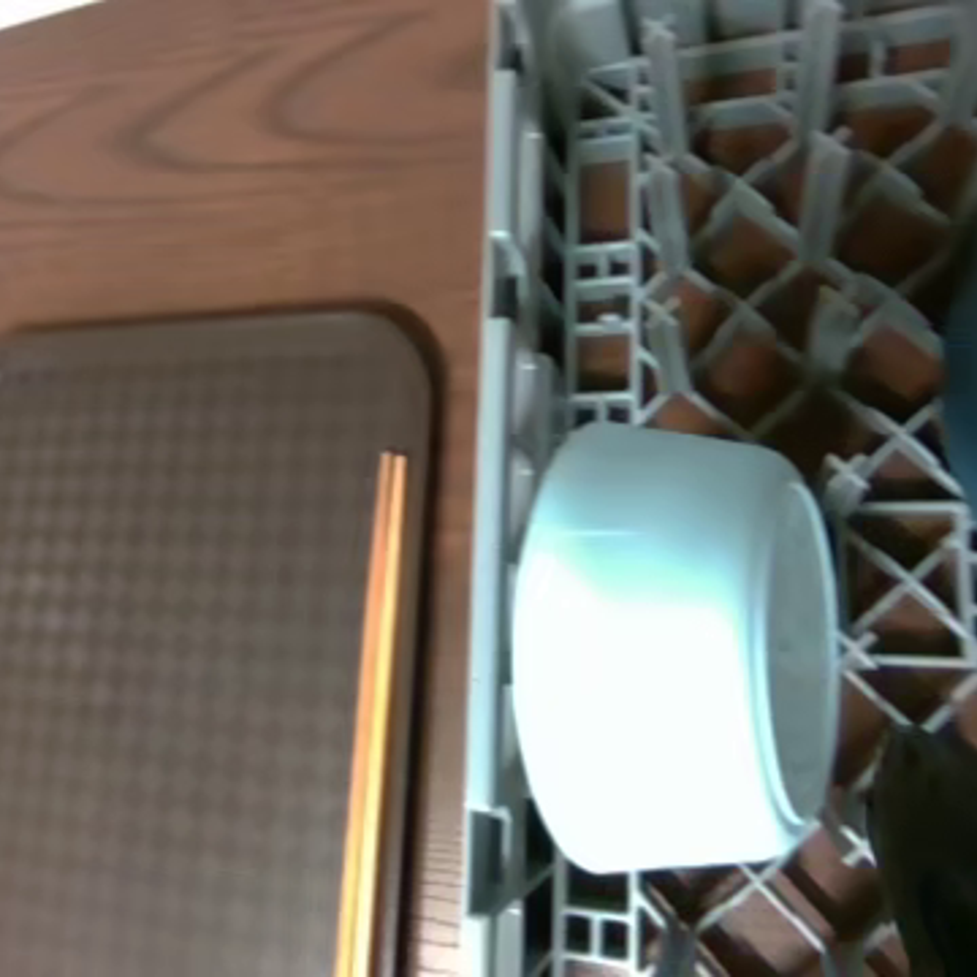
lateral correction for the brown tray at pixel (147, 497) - Left
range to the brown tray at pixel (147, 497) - 44.6 centimeters
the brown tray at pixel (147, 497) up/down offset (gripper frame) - 12.1 centimeters down
